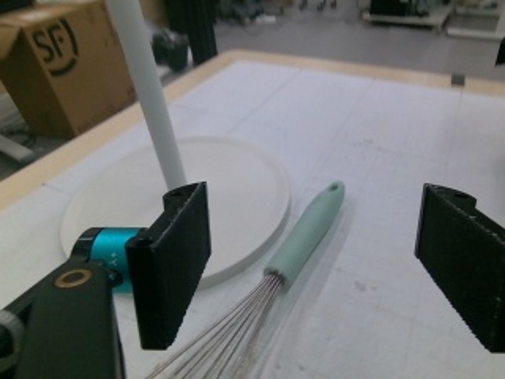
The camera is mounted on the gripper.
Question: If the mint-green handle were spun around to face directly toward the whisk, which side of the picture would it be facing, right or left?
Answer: Left.

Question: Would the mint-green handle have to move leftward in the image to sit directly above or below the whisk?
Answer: Yes.

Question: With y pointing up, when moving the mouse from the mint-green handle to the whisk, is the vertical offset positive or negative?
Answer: Negative.

